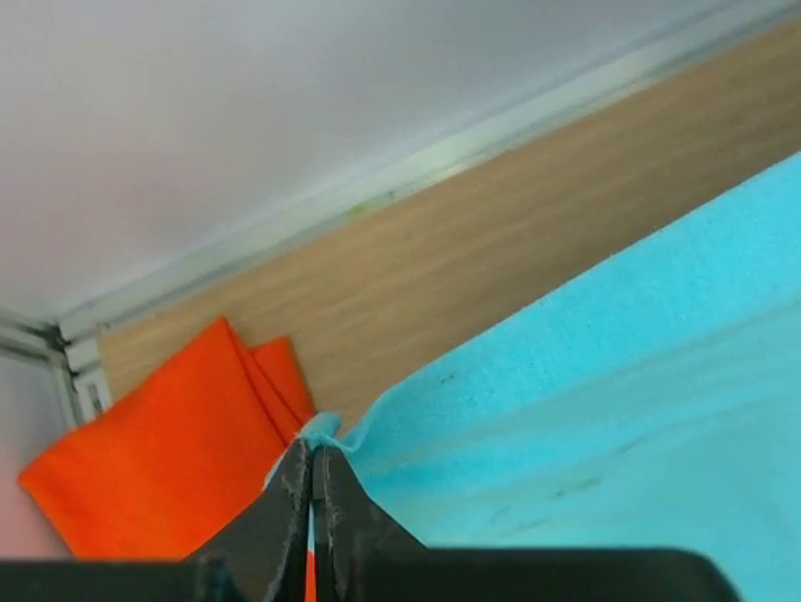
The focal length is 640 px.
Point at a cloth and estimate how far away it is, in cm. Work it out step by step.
Pixel: (147, 480)
Endpoints: (66, 541), (297, 366)
Span in the image = sqrt((297 - 66)**2 + (541 - 366)**2) = 290 px
Physical span ~ 23.1 cm
Distance = focal length * physical span / span in the image = 640 * 23.1 / 290 = 51.0 cm
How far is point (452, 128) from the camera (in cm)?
47.5
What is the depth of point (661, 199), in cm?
43.2
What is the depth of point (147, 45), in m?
0.322
